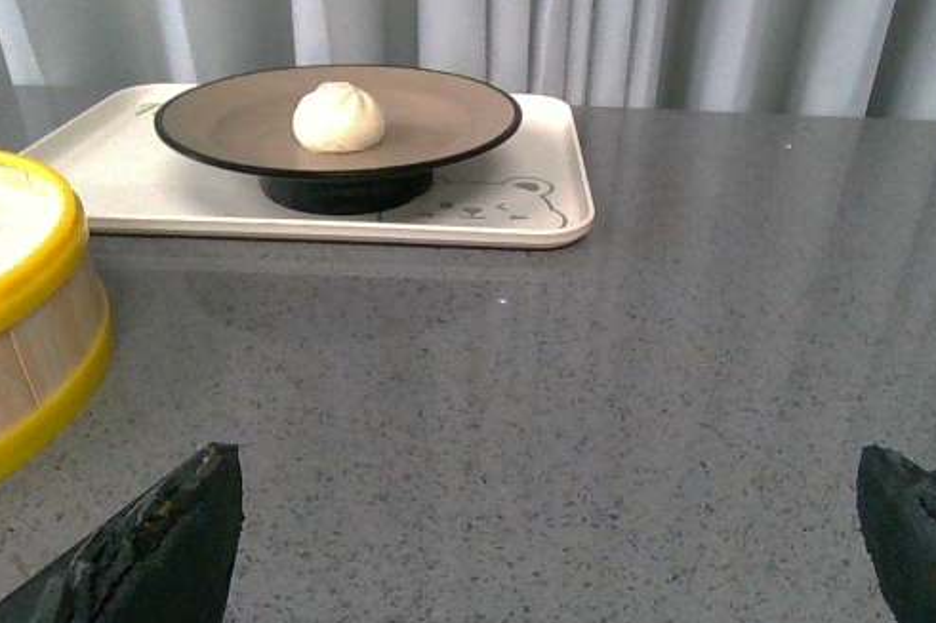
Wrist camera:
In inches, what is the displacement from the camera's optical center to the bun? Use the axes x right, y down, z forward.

(-3.2, -4.3, 18.3)

